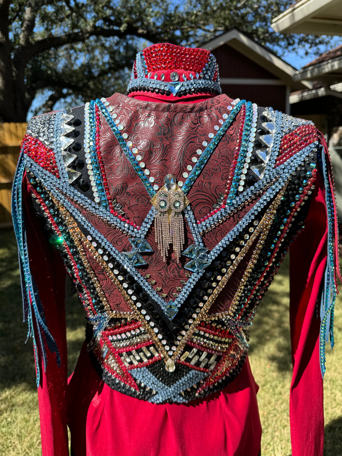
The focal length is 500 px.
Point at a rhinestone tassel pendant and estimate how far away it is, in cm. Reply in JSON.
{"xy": [170, 217], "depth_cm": 68.6}
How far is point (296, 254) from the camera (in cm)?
80.3
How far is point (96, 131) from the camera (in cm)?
69.6
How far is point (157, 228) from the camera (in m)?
0.69
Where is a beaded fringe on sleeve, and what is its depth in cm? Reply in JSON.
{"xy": [28, 278], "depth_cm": 70.8}
